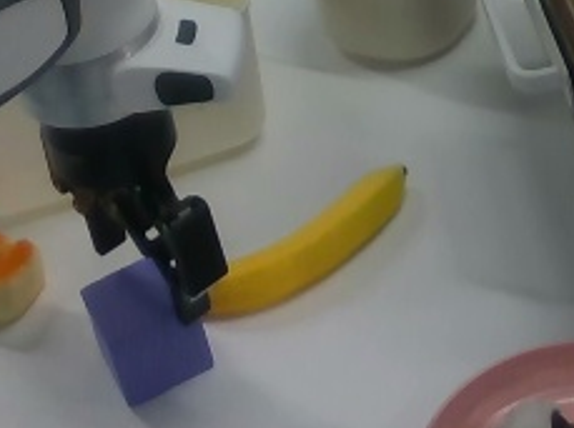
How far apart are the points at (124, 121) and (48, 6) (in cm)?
12.7
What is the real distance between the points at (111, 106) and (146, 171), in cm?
6.2
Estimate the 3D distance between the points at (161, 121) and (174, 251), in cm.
7.7
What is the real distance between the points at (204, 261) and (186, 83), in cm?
14.2
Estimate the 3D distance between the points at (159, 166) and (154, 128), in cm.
2.7
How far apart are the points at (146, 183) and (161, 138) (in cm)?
2.8
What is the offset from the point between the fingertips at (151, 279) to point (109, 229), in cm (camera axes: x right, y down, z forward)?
-3.1, -3.0, 1.6
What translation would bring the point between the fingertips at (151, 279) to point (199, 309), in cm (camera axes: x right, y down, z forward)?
3.7, 1.1, -4.1
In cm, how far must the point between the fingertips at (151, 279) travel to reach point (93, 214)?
5.6
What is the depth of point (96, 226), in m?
0.990
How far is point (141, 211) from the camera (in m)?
0.901
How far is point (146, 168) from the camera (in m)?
0.886
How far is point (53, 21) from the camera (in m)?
0.766
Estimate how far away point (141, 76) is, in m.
0.835
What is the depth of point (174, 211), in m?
0.887
